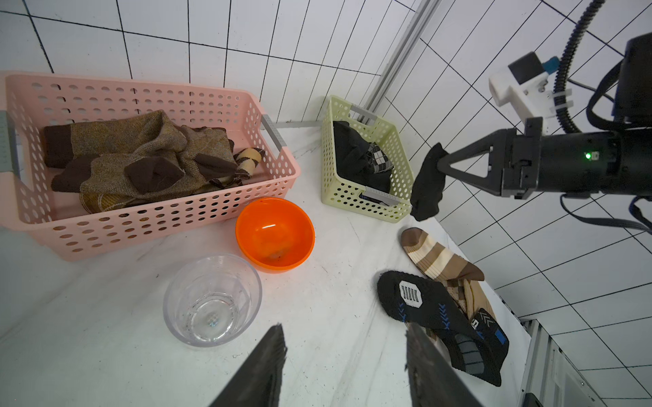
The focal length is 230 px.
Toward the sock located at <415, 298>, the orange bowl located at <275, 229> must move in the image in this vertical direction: down.
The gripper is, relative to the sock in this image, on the left.
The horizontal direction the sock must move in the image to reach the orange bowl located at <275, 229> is left.
